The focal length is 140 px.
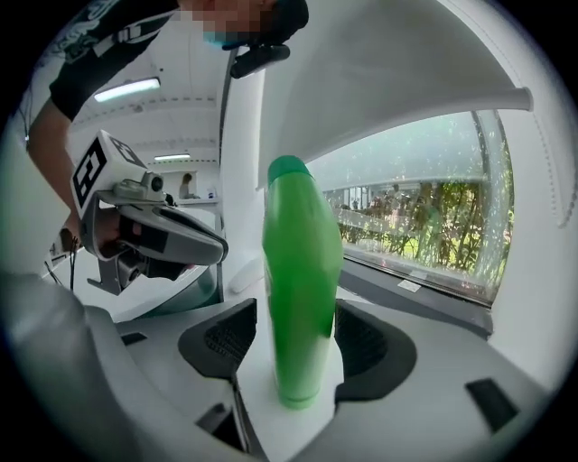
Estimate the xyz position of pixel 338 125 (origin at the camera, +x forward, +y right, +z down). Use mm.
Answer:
(187, 81, -176)

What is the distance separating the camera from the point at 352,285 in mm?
299

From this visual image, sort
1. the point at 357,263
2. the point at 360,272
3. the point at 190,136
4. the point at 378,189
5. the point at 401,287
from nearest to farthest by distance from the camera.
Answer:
the point at 401,287 → the point at 360,272 → the point at 357,263 → the point at 378,189 → the point at 190,136

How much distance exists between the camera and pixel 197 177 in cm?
559.6

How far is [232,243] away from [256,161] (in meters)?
0.467

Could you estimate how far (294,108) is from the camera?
303 millimetres

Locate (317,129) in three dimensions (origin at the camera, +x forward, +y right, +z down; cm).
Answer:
(23.5, 5.5, -20.6)

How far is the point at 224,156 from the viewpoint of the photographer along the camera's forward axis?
618mm

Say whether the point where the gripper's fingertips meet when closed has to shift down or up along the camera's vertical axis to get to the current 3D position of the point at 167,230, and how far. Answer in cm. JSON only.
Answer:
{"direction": "up", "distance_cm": 5.4}

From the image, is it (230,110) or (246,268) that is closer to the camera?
(246,268)

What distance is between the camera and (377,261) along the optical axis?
0.367 m

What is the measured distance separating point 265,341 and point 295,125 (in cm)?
48.1

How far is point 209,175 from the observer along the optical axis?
578.0 centimetres

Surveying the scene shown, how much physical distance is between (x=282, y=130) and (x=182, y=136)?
16.790 ft

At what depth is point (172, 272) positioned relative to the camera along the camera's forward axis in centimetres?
13.4

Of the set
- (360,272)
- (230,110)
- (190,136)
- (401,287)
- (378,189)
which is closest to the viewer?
(401,287)

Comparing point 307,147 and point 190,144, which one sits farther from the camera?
point 190,144

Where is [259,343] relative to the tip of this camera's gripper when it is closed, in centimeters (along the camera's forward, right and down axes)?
(7.8, -4.3, 13.2)

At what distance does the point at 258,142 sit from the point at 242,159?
0.436 ft

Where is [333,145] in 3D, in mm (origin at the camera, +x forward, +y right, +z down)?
(204, 75, -146)

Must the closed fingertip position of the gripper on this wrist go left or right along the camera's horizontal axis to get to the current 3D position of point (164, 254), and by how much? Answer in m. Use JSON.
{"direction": "left", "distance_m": 0.107}

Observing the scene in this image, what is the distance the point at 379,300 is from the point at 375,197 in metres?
0.389

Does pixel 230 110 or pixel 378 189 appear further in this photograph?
pixel 230 110

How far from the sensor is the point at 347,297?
0.927 feet

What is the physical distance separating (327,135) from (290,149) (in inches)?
6.10

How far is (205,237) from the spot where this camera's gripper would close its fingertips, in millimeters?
90

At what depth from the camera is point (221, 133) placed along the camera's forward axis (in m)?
3.203
